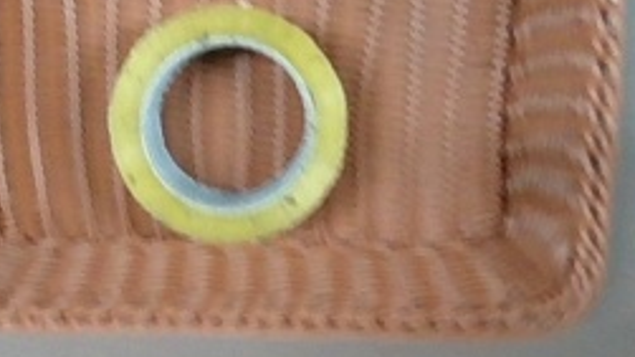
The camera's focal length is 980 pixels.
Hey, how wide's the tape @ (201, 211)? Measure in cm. 11.2 centimeters.
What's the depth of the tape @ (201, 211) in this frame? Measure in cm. 47.3 centimeters.
